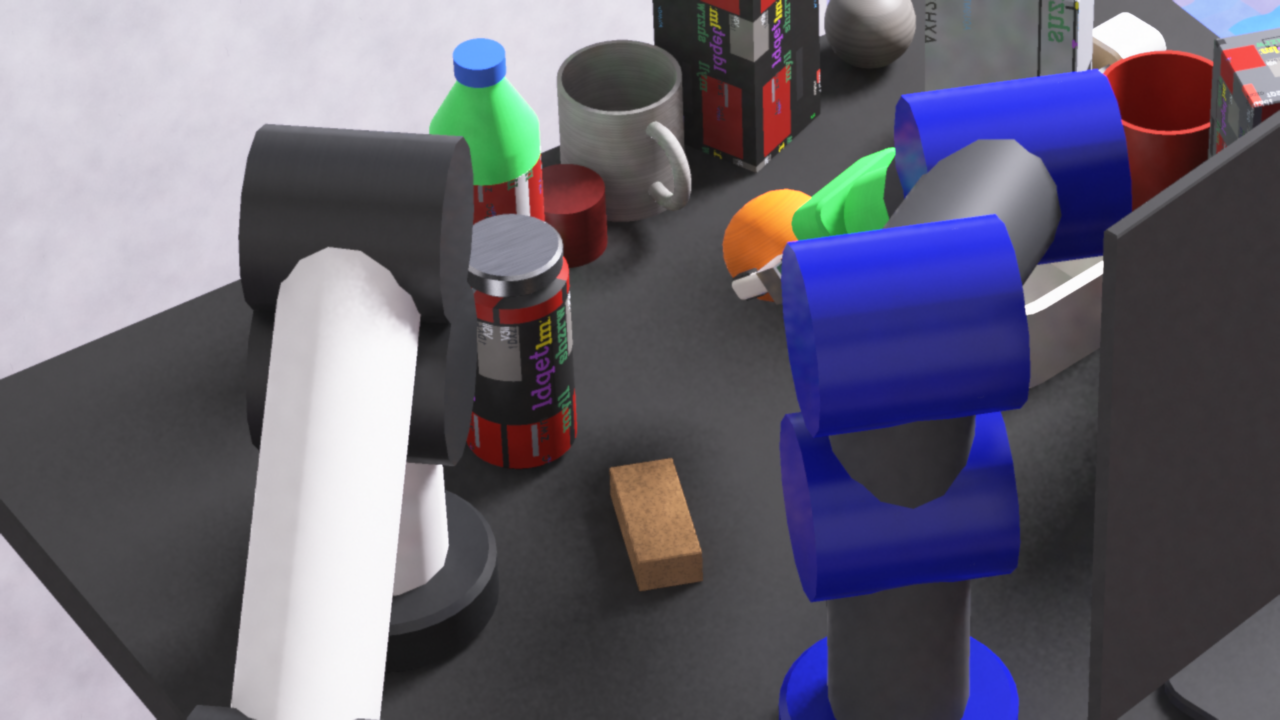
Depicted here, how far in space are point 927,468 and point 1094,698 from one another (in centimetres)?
13.9

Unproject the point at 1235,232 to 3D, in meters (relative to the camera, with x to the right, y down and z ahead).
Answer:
(0.278, -0.060, 2.347)

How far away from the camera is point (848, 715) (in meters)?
2.607

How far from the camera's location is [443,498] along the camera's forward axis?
106.61 inches

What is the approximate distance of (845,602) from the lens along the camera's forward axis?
2557 mm

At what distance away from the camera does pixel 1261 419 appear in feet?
8.028

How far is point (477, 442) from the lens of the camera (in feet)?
9.273

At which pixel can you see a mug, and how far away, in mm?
(626, 125), 2956 mm

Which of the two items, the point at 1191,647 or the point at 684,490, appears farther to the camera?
the point at 684,490

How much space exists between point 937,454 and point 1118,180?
0.612 feet

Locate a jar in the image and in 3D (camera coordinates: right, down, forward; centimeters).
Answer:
(521,344), at (-6.5, -0.9, 276.7)

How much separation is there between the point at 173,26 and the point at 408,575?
66.8 centimetres

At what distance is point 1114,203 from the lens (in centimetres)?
255.7

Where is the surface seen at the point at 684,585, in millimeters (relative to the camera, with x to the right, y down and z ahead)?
(24, 124, 2754)

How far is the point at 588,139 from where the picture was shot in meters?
2.969

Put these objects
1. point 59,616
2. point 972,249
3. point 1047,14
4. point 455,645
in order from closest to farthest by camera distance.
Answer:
point 972,249 → point 455,645 → point 1047,14 → point 59,616

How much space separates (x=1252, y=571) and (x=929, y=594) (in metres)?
0.163

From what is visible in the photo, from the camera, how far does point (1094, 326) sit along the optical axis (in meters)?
2.883

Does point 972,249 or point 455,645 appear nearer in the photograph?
point 972,249
